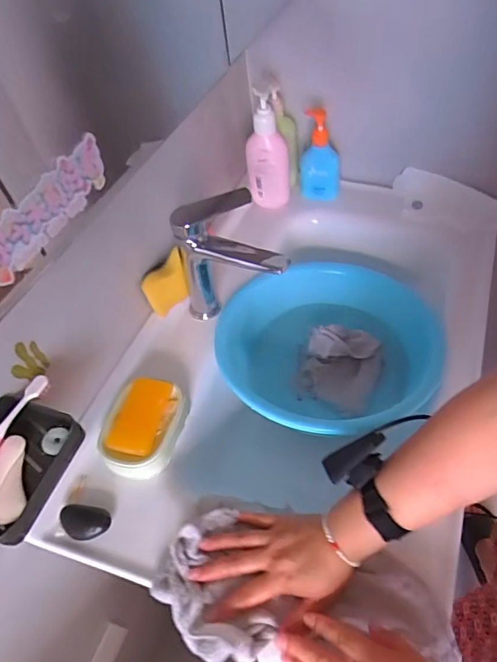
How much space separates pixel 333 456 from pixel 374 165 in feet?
3.21

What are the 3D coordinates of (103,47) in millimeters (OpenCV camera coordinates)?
(-319, -635, 1113)

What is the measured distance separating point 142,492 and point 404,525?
1.090 ft

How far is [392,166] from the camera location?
123.0 centimetres

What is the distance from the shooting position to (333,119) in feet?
3.60

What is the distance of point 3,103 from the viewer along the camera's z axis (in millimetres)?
1230

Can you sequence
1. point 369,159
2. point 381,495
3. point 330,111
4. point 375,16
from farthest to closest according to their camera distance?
point 369,159, point 330,111, point 375,16, point 381,495

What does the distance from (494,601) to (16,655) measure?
77.5cm

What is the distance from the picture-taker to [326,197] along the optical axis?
0.98 metres

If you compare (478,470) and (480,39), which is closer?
(478,470)

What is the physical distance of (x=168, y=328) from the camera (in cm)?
78.2

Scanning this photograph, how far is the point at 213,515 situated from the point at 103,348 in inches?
12.50

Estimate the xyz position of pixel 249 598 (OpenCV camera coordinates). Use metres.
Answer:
(0.002, 0.291, 0.484)

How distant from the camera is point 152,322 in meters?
0.76

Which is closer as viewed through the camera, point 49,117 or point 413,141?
point 413,141

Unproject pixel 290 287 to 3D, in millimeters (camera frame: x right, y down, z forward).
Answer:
(82, -79, 863)

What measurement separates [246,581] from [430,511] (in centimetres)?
22.2

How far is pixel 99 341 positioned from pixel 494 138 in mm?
1068

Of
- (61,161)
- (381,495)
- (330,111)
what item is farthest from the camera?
(330,111)

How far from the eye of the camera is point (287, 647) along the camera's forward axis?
438 millimetres

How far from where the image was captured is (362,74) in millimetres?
979

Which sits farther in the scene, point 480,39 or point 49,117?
point 49,117

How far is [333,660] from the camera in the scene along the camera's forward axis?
0.41m
